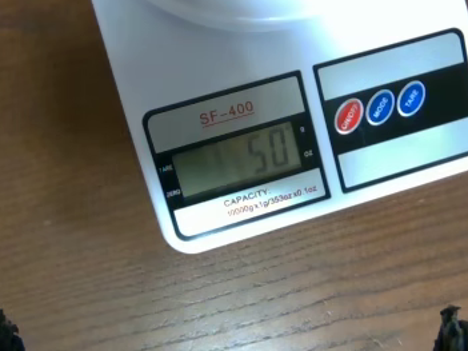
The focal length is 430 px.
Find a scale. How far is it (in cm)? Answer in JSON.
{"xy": [299, 86], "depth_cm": 17.7}
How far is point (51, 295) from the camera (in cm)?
18.9
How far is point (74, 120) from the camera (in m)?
0.189
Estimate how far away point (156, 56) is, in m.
0.169
